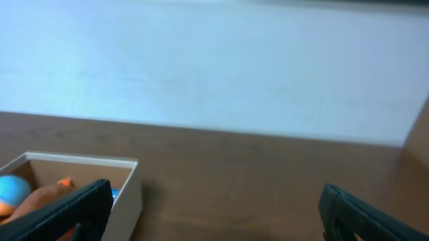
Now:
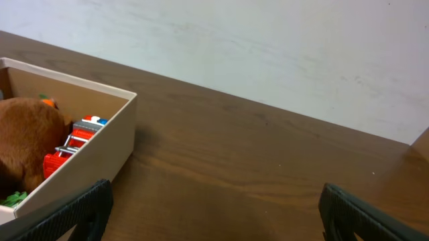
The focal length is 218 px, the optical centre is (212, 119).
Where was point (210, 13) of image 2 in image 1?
[192, 66]
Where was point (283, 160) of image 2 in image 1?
[280, 189]
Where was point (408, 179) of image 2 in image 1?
[402, 184]
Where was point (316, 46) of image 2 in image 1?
[291, 77]
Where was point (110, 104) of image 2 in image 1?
[117, 174]
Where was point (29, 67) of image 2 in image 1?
[46, 156]
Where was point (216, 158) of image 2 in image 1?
[218, 201]
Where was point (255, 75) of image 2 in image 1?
[243, 111]
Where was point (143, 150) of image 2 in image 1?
[152, 205]
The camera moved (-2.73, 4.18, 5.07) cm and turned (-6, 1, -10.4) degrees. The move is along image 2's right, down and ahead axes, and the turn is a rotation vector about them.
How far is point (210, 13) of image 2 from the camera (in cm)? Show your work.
In image 1: (192, 66)
Lens distortion: small
Without the rotation = (192, 66) rotated by (6, -1, 10.4) degrees = (200, 38)
Disparity in y = 38 − 13 = 25 px
Pixels from centre = 38 − 119 = -81 px
Depth = (focal length × move down − pixels from centre × move ahead) / disparity = (218 × 4.18 − (-81) × 5.07) / 25 = (911.24 − (-410.67)) / 25 = 1321.91 / 25 = 52.9 cm
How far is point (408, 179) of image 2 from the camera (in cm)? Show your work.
In image 1: (402, 184)
Lens distortion: small
Without the rotation = (402, 184) rotated by (6, -1, 10.4) degrees = (377, 190)
Disparity in x = 377 − 408 = -31 px
Pixels from centre = 377 − 212 = 165 px
Depth = (focal length × move right − pixels from centre × move ahead) / disparity = (218 × (-2.73) − 165 × 5.07) / (-31) = (-595.14 − 836.55) / (-31) = -1431.69 / (-31) = 46.2 cm
